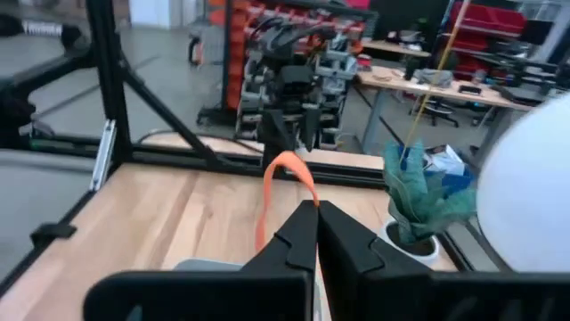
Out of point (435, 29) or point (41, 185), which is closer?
point (41, 185)

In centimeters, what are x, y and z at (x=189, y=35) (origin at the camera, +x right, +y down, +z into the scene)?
(-174.0, -226.9, 513.9)

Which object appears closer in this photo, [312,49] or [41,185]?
[41,185]

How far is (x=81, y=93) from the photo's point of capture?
3.018 m

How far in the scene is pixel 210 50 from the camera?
100.55 inches

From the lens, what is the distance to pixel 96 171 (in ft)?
1.950

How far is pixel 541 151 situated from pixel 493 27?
13.903 feet

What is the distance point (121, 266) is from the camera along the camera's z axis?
0.444 meters

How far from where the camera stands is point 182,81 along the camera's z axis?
360.1 centimetres

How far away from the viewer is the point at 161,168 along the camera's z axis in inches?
26.70

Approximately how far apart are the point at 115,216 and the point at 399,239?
0.515m

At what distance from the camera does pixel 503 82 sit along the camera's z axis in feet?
8.639

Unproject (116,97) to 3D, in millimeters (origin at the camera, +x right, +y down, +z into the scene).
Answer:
(-358, -135, 601)

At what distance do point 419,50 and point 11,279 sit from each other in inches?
171.42

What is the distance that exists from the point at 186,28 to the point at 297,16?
12.751 ft

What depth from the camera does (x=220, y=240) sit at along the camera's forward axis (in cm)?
51.9

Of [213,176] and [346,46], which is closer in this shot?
[213,176]
